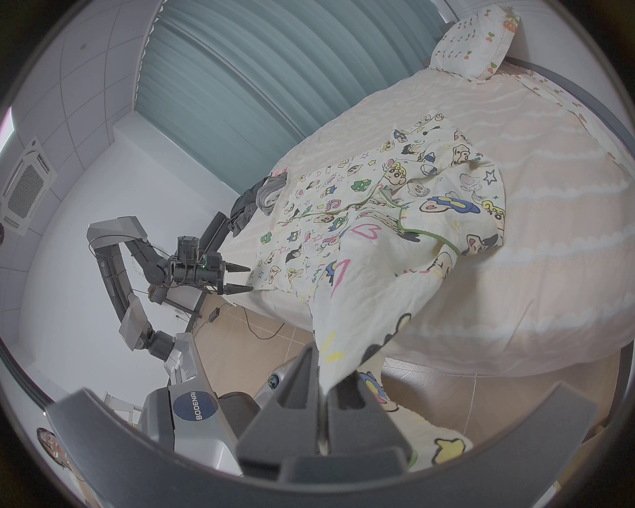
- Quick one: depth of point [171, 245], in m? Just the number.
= 2.046
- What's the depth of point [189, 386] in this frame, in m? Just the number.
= 0.225
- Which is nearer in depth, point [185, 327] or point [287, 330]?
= point [287, 330]
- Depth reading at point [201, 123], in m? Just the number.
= 1.563
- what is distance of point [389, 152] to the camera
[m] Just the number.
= 0.348
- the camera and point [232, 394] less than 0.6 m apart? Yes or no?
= yes
